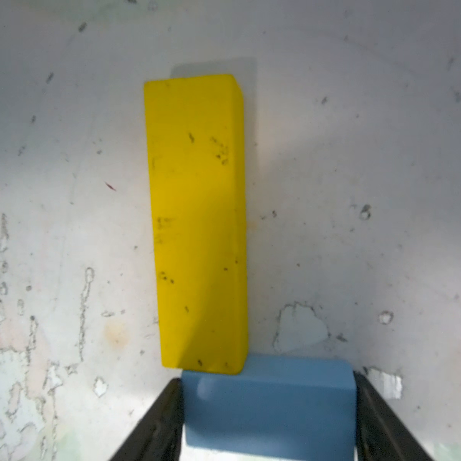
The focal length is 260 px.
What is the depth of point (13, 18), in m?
0.101
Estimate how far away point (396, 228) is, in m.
0.086
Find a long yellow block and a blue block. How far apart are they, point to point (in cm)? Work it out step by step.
Long yellow block: pixel (193, 108), depth ≈ 7.8 cm
Blue block: pixel (281, 410), depth ≈ 8.5 cm
Offset across the image ≈ 9.3 cm
Depth offset = 8.5 - 7.8 = 0.7 cm
Distance = sqrt(offset across the image^2 + depth offset^2) = sqrt(9.3^2 + 0.7^2) = 9.3 cm
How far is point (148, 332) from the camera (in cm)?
10.9
